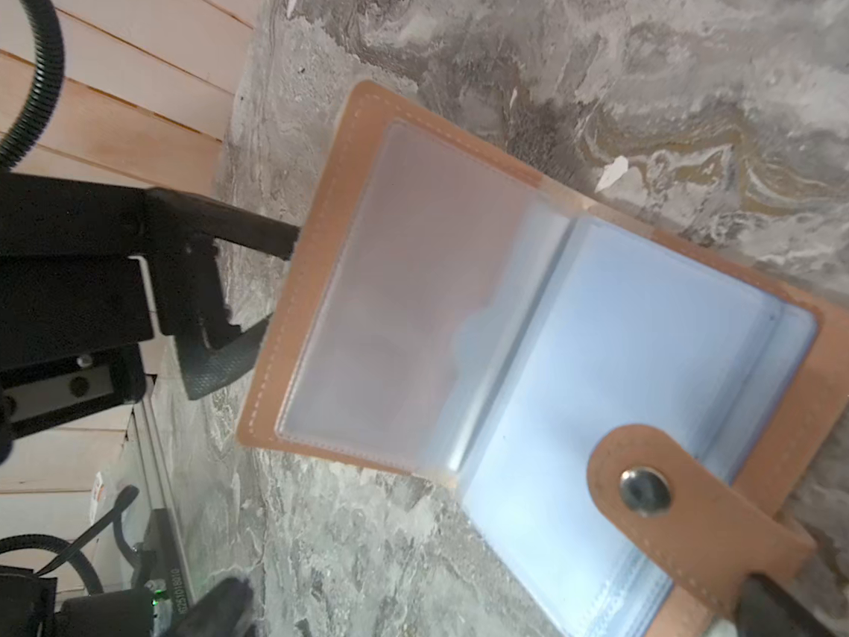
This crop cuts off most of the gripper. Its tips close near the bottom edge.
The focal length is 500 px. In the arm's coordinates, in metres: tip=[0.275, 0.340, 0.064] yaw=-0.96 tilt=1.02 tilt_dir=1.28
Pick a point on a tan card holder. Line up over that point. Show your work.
Tan card holder: pixel (374, 387)
Going straight down, the gripper lands at: (625, 573)
Gap right in the image ≈ -0.053 m
Gap up in the image ≈ 0.044 m
Image right, in the arm's axes = (cos(yaw), sin(yaw)) = (cos(-0.96), sin(-0.96)) = (0.574, -0.819)
Image up, in the arm's axes = (-sin(yaw), cos(yaw)) = (0.819, 0.574)
Move = gap right × image right + gap up × image up = -0.053 × (0.574, -0.819) + 0.044 × (0.819, 0.574) = (0.006, 0.069) m
Target = tip + move = (0.275, 0.340) + (0.006, 0.069) = (0.281, 0.409) m
Distance to move = √(0.006² + 0.069²) = 0.069 m
Lined up already (within 0.02 m)? 0.069 ≥ 0.02, so no
